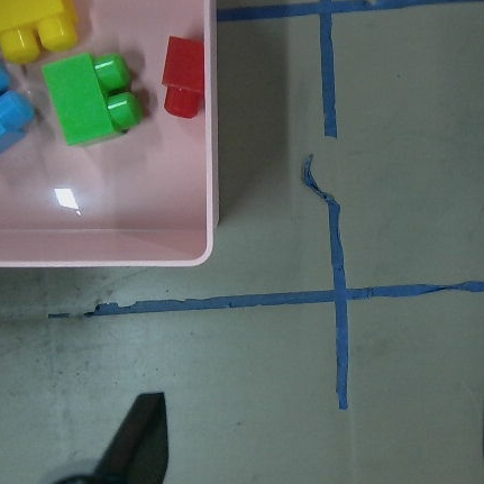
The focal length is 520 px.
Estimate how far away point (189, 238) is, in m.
0.408
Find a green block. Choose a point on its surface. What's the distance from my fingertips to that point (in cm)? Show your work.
Where the fingertips would meet: pixel (322, 402), depth: about 16.0 cm
Green block: pixel (93, 107), depth: about 39.6 cm
Ahead = object depth - fingertip depth = 39.6 - 16.0 = 23.6 cm
Right of the fingertips: about -15.6 cm
Down from the fingertips: about -13.9 cm
Straight-line distance = sqrt(ahead^2 + right^2 + down^2) = sqrt(23.6^2 + (-15.6)^2 + (-13.9)^2) = 31.5 cm
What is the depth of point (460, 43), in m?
0.424
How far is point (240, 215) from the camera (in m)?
0.438
